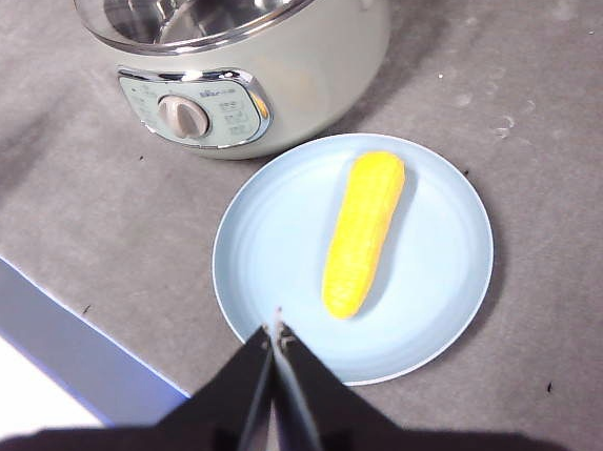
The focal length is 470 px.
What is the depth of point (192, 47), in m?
0.32
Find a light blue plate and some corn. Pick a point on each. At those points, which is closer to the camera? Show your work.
Light blue plate: at (277, 227), depth ≈ 38.4 cm
Corn: at (375, 183), depth ≈ 34.0 cm
Depths: 34.0 < 38.4
Closer: corn
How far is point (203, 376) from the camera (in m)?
0.35
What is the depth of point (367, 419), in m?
0.08
